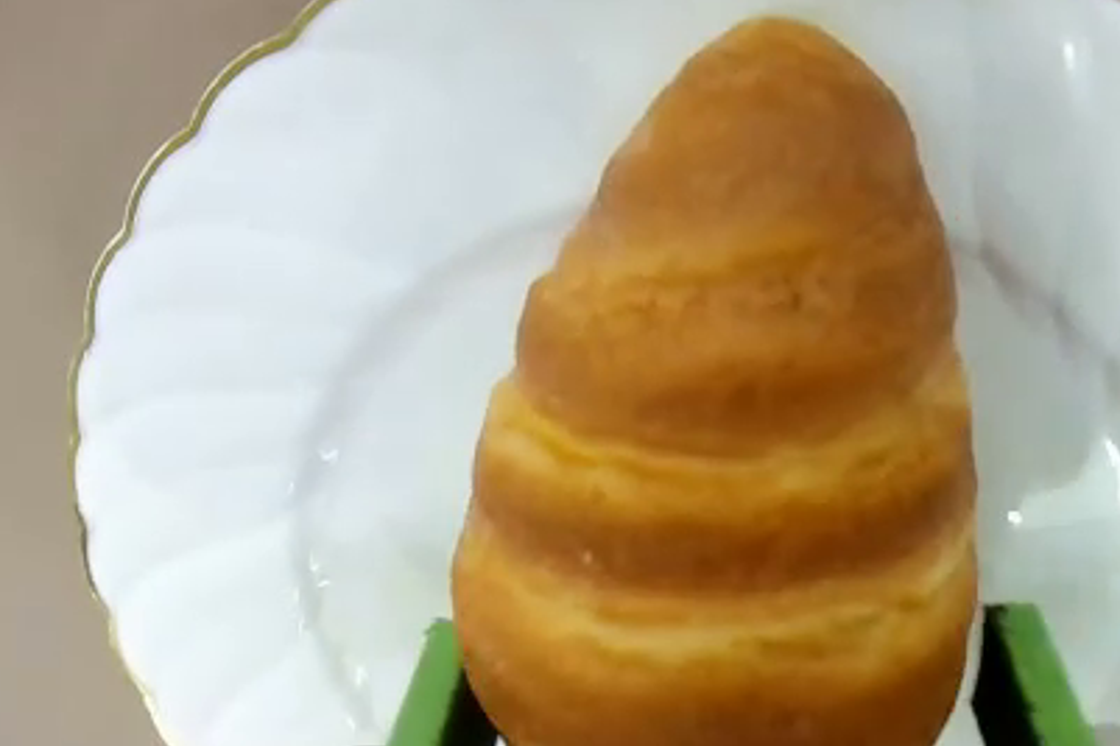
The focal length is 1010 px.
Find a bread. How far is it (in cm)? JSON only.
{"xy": [716, 576], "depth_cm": 10.3}
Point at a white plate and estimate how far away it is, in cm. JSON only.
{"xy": [311, 283], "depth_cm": 12.3}
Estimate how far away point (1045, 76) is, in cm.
10.9
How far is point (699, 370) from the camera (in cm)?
10.1
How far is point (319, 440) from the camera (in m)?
0.135
